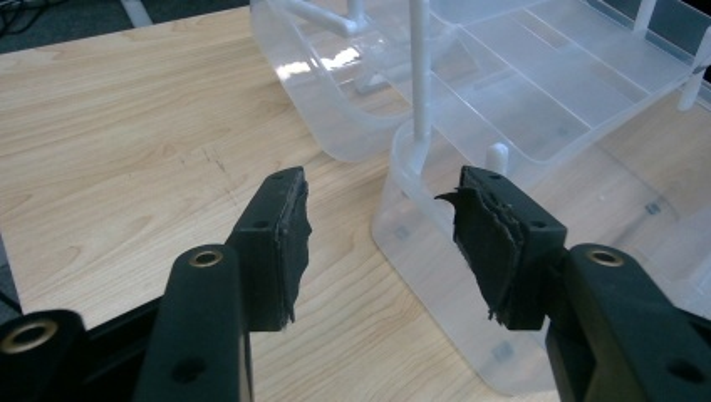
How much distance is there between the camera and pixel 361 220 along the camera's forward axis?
31.2cm

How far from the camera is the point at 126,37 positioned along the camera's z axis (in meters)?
0.39

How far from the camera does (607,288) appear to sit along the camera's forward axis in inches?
2.50

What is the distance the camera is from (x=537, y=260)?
0.08 m

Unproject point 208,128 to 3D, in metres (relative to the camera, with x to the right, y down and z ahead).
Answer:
(-0.136, -0.068, 0.341)

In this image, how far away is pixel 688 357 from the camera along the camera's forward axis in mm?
51

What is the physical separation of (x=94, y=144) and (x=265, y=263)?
315mm

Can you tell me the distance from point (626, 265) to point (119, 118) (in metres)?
0.38

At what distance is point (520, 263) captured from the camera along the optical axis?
8.1 centimetres

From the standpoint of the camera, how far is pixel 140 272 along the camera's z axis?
0.850ft

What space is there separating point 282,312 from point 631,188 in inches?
17.32

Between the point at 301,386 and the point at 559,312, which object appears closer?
the point at 559,312

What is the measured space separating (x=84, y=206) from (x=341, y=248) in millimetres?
202

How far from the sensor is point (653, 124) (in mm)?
461

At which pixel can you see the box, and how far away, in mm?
[436, 268], 254 mm

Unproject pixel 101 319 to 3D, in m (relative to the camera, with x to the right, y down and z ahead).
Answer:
(-0.167, 0.079, 0.238)

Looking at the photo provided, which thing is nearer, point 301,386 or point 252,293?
point 252,293

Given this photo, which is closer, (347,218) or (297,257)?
(297,257)
